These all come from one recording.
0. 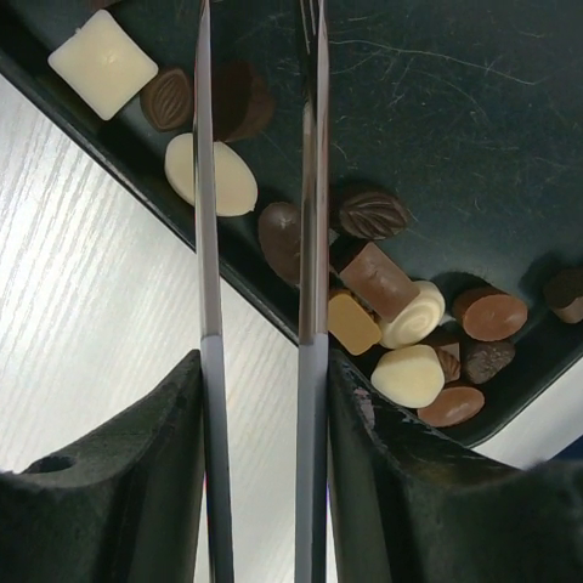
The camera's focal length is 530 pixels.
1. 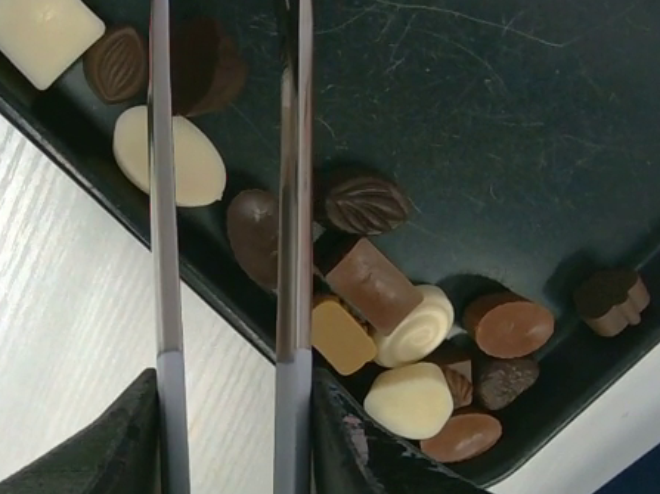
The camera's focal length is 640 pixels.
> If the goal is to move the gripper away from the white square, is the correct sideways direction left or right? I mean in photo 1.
Right
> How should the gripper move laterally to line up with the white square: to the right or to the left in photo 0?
Left
